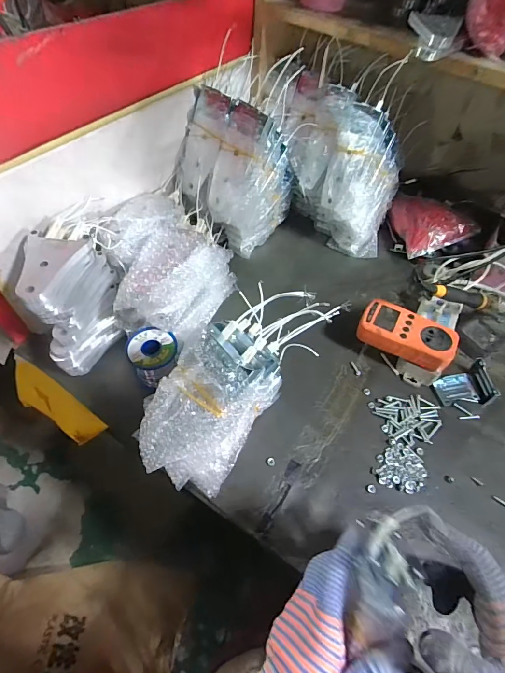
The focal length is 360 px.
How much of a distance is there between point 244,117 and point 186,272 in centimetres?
26.3

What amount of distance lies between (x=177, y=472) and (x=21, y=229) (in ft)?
1.100

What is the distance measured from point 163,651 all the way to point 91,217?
1033 mm

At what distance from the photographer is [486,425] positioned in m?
0.497

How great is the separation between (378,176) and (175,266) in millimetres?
390

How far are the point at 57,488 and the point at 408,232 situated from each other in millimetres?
1199

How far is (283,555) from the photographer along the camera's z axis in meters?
0.387

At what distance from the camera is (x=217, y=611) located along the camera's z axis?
97.8 cm

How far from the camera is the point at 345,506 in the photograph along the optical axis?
1.391ft

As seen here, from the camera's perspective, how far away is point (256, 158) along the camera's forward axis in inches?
21.21

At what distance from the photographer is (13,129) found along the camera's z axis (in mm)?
389

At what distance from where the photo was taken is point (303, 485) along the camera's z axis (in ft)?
1.426

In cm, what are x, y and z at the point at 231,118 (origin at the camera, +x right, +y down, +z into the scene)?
(-3.2, -32.6, 53.6)

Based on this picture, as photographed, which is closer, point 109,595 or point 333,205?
point 333,205

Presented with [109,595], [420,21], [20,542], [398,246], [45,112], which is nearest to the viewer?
[45,112]

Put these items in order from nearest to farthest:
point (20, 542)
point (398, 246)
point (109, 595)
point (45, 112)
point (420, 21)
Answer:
point (45, 112) → point (420, 21) → point (398, 246) → point (109, 595) → point (20, 542)

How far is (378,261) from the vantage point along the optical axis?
68.2cm

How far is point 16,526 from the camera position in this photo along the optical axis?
1033 millimetres

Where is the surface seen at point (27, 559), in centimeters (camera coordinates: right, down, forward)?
(-63.2, 62.6, 100.8)

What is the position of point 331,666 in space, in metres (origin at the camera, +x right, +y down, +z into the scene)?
(0.057, 0.239, 0.260)

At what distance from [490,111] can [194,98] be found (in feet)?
1.875

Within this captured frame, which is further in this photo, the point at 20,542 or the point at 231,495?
the point at 20,542

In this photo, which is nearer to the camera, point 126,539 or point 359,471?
point 359,471
